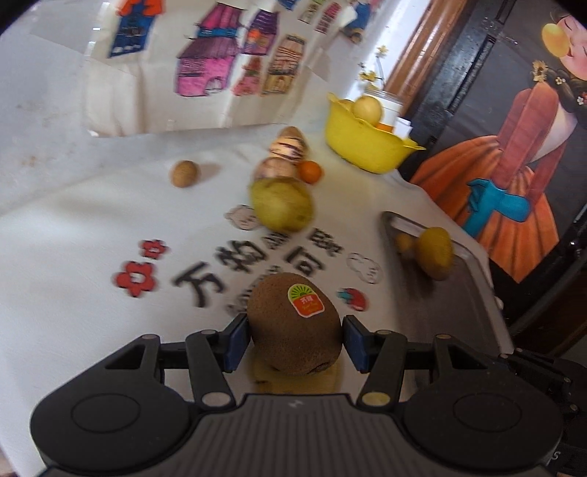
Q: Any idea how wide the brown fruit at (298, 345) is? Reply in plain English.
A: In reality, the brown fruit at (298, 345) is 46 mm wide.
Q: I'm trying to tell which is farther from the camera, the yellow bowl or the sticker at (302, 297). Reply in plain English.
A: When the yellow bowl and the sticker at (302, 297) are compared by camera distance, the farther is the yellow bowl.
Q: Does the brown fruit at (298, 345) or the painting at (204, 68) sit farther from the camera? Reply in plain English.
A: Of the brown fruit at (298, 345) and the painting at (204, 68), the one with the larger depth is the painting.
